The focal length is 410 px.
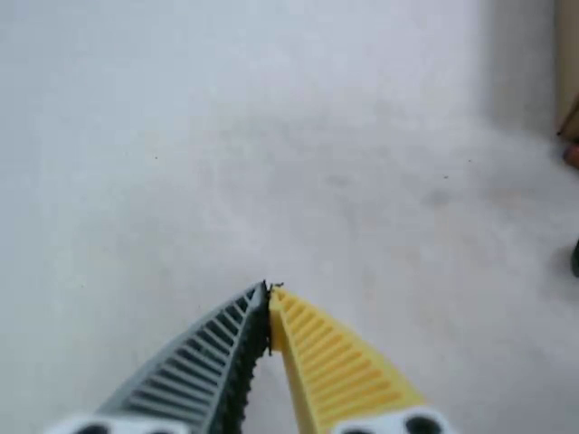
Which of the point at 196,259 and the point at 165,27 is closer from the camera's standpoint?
the point at 196,259

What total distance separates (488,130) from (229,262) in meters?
0.12

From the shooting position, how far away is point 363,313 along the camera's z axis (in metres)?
0.16

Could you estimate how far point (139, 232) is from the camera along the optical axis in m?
0.21

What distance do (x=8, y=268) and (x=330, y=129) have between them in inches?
7.45

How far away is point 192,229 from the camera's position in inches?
7.78

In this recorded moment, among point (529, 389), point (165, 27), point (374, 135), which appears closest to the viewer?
point (529, 389)

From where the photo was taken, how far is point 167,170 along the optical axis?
0.21m

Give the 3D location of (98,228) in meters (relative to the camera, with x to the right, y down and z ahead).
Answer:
(-0.101, 0.006, 0.215)

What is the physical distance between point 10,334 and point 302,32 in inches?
8.60

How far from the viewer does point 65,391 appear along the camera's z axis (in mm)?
187

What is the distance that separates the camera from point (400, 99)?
0.19 meters

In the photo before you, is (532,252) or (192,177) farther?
(192,177)

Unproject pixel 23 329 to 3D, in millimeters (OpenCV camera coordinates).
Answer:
(-134, 56, 206)

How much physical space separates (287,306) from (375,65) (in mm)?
134

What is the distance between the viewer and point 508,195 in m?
0.16

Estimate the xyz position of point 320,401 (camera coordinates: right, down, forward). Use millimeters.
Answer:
(7, 39, 87)

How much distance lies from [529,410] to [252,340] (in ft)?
0.31

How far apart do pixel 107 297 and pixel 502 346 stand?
17.1 centimetres

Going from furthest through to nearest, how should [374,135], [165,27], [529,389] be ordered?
[165,27]
[374,135]
[529,389]

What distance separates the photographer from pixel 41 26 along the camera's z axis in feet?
0.99

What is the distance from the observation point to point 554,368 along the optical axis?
13.5 cm

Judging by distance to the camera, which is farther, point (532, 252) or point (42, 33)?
point (42, 33)
